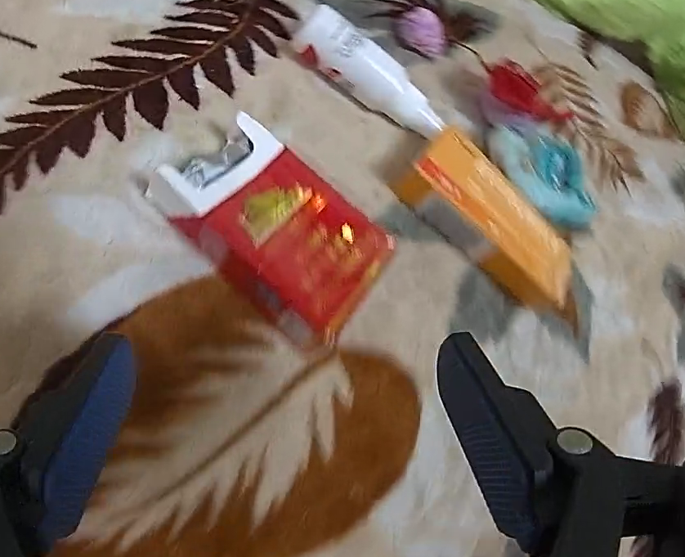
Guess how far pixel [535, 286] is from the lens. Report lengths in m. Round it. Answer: 0.25
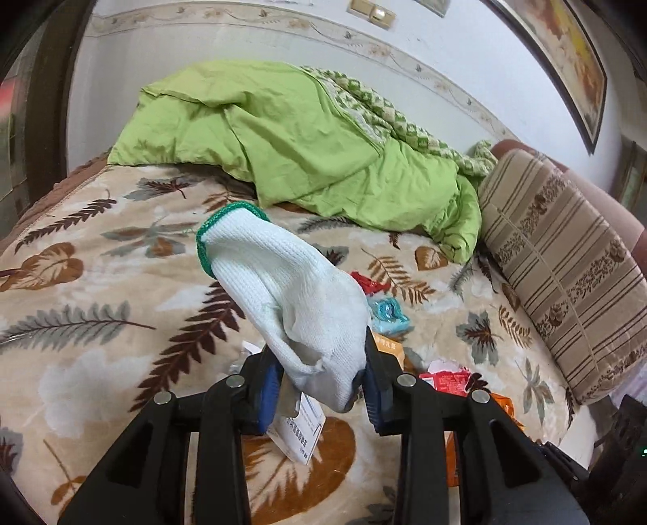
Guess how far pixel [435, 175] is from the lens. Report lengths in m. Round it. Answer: 0.63
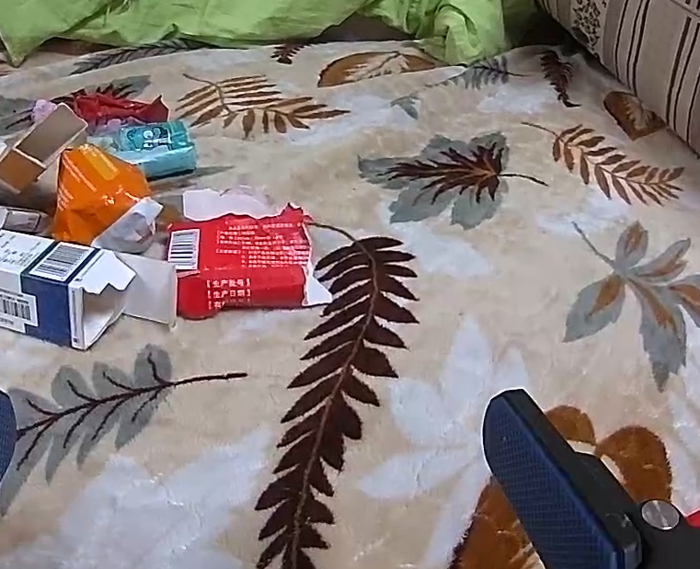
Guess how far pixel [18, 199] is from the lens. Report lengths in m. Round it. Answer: 0.31
